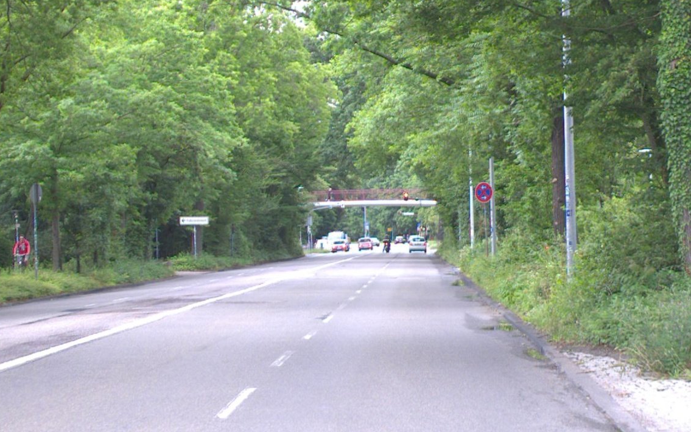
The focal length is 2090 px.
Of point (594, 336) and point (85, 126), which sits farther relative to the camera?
point (85, 126)

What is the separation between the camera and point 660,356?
19435 millimetres

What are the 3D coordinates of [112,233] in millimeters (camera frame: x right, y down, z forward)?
(-8338, 648, 74975)

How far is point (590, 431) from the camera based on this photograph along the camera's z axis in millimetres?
14999

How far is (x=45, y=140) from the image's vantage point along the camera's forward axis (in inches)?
2639

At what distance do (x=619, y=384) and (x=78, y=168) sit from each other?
5334 centimetres

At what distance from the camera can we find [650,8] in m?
25.0

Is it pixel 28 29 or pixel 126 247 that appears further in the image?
pixel 126 247

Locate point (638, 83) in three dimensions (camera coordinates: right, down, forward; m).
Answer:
(3.41, -1.54, 24.17)

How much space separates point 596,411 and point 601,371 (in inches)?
160

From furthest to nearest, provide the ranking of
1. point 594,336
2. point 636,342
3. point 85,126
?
point 85,126
point 594,336
point 636,342

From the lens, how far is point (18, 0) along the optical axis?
158 feet

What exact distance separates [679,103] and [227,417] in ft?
34.1

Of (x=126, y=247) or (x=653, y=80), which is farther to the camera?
(x=126, y=247)

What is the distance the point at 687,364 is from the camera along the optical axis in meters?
19.1

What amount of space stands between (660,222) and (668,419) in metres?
12.9

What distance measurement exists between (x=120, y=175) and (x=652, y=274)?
53.3 m

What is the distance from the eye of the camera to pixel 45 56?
4897 cm

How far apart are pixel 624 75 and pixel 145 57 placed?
47816 millimetres

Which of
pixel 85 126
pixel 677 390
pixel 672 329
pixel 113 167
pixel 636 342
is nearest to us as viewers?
pixel 677 390

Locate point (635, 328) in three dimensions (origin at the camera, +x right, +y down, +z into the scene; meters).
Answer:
(3.05, 1.17, 21.86)

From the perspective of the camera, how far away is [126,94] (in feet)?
229

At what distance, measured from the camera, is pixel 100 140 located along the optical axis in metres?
70.1
